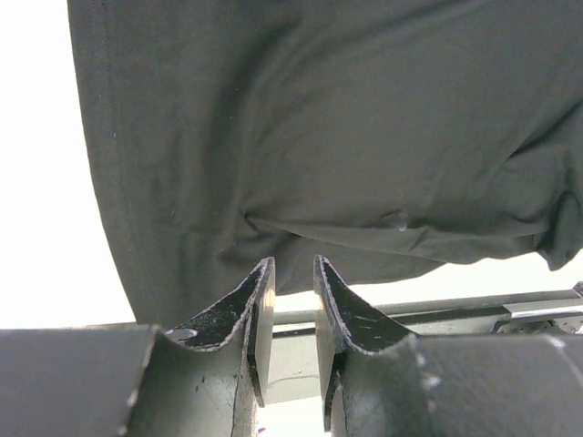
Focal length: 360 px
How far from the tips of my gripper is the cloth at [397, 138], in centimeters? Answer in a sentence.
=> Measured from the fingertips, the cloth at [397, 138] is 23.2 centimeters away.
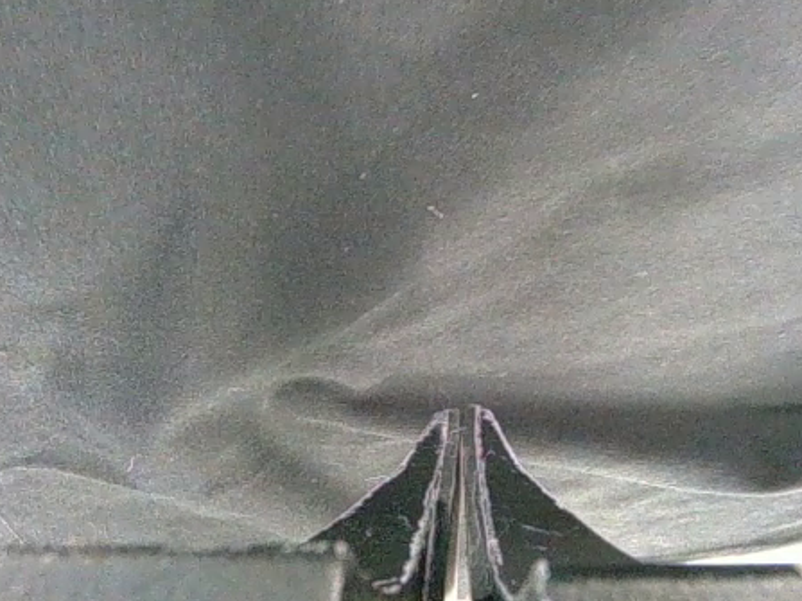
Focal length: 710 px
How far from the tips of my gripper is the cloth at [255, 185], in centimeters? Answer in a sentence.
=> Measured from the fingertips, the cloth at [255, 185] is 6.3 centimeters away.
